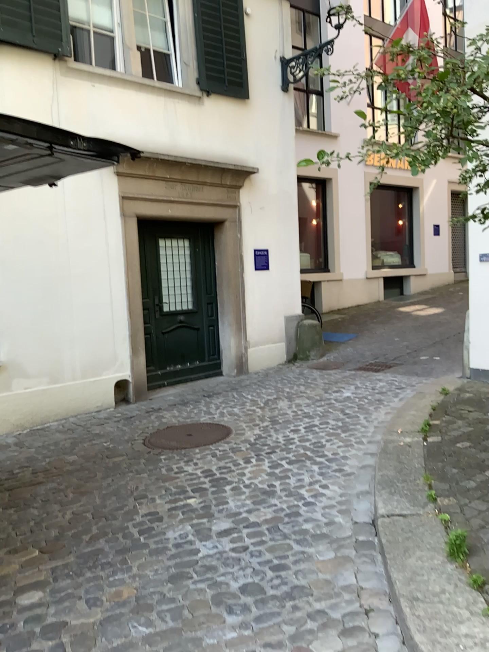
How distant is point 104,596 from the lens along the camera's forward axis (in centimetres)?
228

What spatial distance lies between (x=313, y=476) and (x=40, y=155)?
2440mm

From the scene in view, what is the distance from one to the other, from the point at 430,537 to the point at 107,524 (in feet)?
5.46

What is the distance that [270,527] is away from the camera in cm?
281

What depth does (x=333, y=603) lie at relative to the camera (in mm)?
2162

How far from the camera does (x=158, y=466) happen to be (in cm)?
378

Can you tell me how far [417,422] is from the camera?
13.3 feet

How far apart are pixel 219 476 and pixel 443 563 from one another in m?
1.63

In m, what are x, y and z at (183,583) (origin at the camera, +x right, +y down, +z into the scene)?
(-0.27, 1.12, 2.34)

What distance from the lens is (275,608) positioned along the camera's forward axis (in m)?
2.14

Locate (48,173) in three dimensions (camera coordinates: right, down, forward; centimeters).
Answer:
(-109, -83, 300)

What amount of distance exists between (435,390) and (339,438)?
53.2 inches

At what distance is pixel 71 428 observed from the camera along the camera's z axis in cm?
495

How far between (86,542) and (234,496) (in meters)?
0.87

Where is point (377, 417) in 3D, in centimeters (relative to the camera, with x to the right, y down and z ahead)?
(109, 77, 448)

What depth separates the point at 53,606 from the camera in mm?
2240

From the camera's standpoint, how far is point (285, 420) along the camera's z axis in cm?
467
